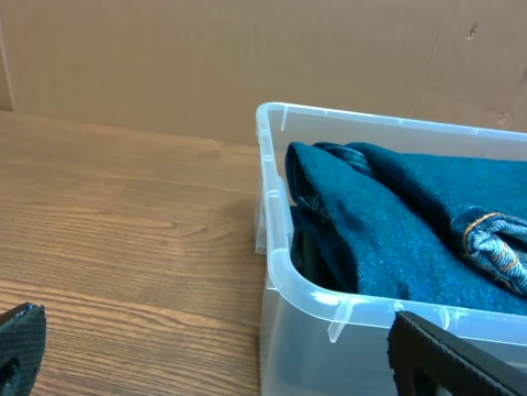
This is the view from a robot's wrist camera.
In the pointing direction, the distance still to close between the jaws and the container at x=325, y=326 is 1.9 in.
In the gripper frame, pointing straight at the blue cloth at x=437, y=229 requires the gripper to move down.
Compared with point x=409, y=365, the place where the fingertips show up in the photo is higher.
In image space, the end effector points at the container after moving down.
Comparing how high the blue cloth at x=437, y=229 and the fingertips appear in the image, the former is higher.
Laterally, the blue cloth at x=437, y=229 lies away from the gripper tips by 4.9 in to the right.
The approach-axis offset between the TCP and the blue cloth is 4.0 in.
